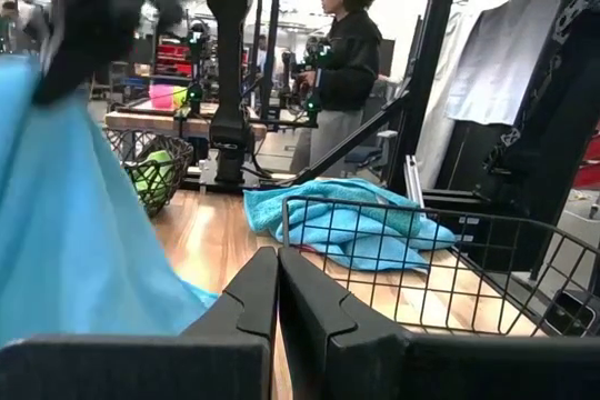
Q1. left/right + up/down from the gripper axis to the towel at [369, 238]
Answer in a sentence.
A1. Move 6.6 inches right and 6.8 inches down.

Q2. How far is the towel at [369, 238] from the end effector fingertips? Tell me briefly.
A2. 17.7 inches.

